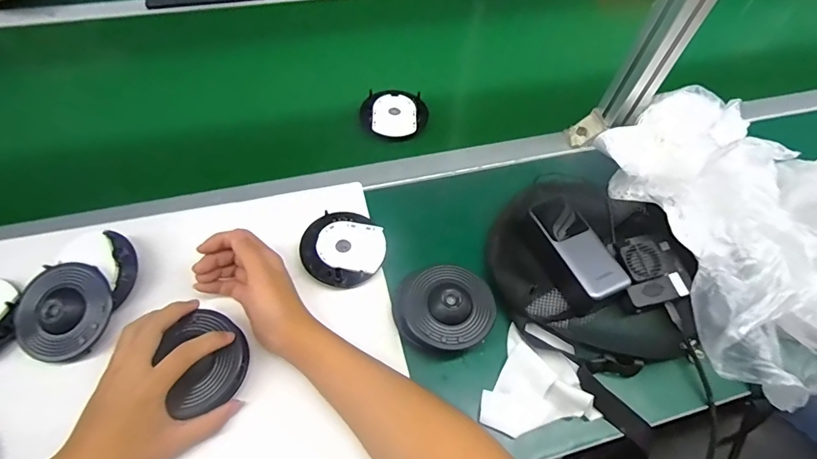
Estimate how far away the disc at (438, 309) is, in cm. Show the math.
Endpoints: (393, 309), (496, 309)
True span ≈ 10.9 cm
Span in the image = 496 - 393 = 103 px
Focal length ≈ 440 px
Distance from the camera = focal length · true span / span in the image = 440 · 10.9 / 103 = 46.6 cm
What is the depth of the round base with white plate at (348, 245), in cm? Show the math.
Endpoints: (299, 249), (386, 249)
True span ≈ 10.1 cm
Span in the image = 386 - 299 = 87 px
Distance from the camera = focal length · true span / span in the image = 440 · 10.1 / 87 = 51.1 cm
